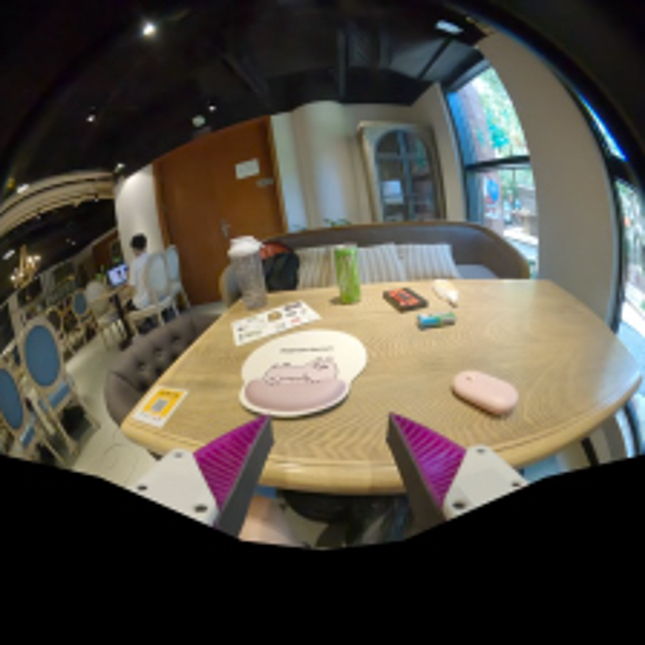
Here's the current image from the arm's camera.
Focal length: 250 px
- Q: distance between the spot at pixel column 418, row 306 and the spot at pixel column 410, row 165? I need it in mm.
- Around 2466 millimeters.
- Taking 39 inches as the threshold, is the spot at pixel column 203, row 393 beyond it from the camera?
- no
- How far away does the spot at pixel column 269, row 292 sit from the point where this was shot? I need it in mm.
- I'd estimate 1461 millimeters.
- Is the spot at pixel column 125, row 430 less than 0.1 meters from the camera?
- no
